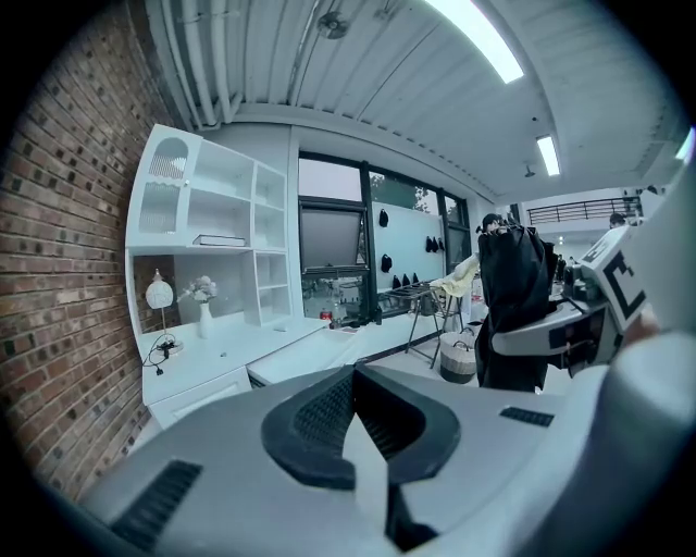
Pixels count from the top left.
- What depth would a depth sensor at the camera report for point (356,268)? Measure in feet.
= 7
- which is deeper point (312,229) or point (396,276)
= point (396,276)
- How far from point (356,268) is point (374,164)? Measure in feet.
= 5
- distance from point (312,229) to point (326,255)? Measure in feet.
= 1
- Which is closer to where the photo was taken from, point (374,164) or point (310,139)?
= point (310,139)
